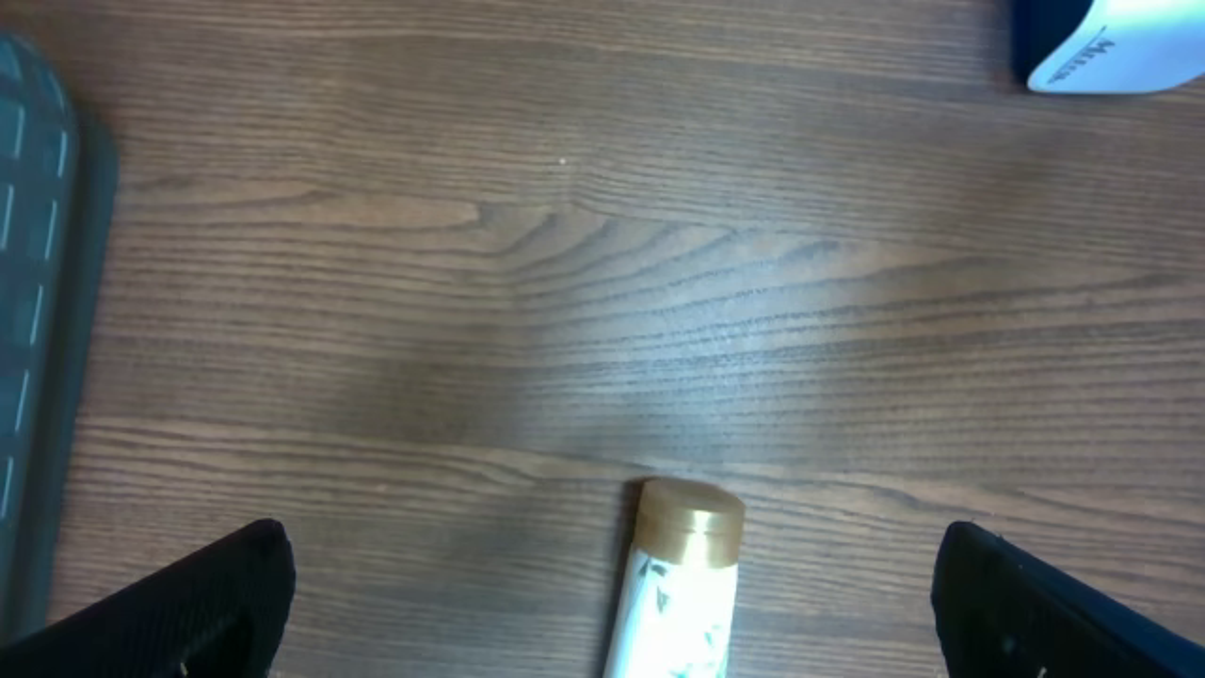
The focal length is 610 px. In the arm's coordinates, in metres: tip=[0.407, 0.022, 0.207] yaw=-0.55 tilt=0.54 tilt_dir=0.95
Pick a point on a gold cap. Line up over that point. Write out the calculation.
Gold cap: at (688, 515)
Going straight down, the gripper lands at: (584, 443)
Error right in the picture: about 0.043 m
Error up in the picture: about -0.026 m
Picture right, in the arm's axes = (cos(yaw), sin(yaw)) = (cos(-0.55), sin(-0.55)) = (0.853, -0.523)
Picture up, in the arm's axes = (-sin(yaw), cos(yaw)) = (0.523, 0.853)
Move = error right * picture right + error up * picture up = 0.043 * (0.853, -0.523) + (-0.026) * (0.523, 0.853) = (0.023, -0.045) m
Goal = tip + move = (0.407, 0.022) + (0.023, -0.045) = (0.430, -0.023) m
Length of the move = sqrt(0.023^2 + (-0.045)^2) = 0.051 m
Lined up to begin with (within 0.02 m)? 0.051 >= 0.02, so no
